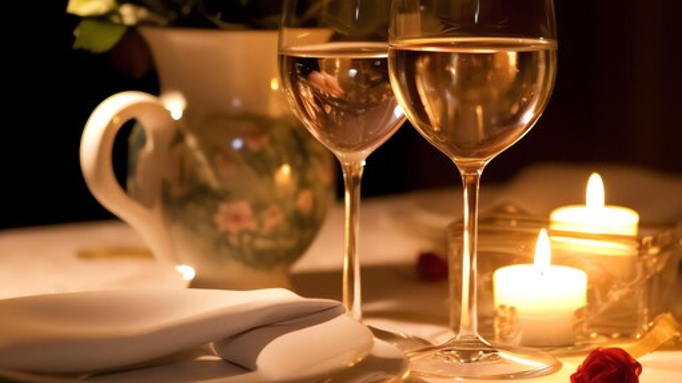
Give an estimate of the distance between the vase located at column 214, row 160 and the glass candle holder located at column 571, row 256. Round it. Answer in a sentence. The 3D distance between the vase located at column 214, row 160 and the glass candle holder located at column 571, row 256 comes to 21 cm.
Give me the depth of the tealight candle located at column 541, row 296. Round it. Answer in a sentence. The tealight candle located at column 541, row 296 is at a depth of 100 cm.
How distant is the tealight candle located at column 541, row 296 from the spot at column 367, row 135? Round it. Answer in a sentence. The actual distance between the spot at column 367, row 135 and the tealight candle located at column 541, row 296 is close to 12 cm.
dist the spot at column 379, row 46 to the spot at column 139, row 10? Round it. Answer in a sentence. The spot at column 379, row 46 and the spot at column 139, row 10 are 19 cm apart.
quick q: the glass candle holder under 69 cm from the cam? No
